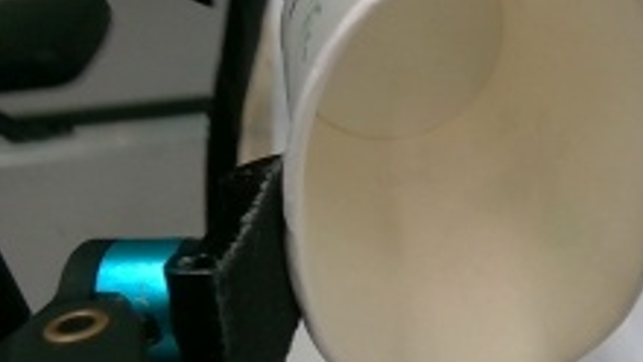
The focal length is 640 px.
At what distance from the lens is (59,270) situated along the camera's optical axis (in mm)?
1270

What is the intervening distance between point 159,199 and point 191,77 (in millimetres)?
444

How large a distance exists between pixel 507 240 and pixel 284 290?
0.176 ft

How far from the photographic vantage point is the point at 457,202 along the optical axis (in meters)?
0.138

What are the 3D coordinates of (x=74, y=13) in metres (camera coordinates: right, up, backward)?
(-0.133, 0.091, -0.386)

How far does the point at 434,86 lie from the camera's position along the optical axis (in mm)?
150

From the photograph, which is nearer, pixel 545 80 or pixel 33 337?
pixel 33 337

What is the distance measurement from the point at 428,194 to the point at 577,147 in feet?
0.122

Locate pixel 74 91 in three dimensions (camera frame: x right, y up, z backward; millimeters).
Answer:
(-604, 218, -1738)

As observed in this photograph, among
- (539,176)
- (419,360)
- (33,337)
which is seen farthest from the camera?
(539,176)

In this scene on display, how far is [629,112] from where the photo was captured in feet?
0.326

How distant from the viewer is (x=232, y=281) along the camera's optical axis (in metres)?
0.076

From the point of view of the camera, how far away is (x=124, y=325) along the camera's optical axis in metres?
0.074

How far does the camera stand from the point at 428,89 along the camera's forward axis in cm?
15.0

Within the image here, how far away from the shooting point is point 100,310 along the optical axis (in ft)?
0.251

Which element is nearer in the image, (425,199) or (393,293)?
(393,293)

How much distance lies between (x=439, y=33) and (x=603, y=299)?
0.224 feet

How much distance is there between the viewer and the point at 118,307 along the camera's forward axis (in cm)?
7.7

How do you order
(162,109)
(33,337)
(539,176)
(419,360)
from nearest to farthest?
(33,337) < (419,360) < (539,176) < (162,109)

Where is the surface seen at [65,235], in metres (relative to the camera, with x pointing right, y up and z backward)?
(-0.494, -0.111, -1.346)

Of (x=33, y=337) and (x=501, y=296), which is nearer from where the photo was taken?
(x=33, y=337)

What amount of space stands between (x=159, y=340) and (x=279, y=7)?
1.246 feet

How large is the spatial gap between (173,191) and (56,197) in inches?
9.93
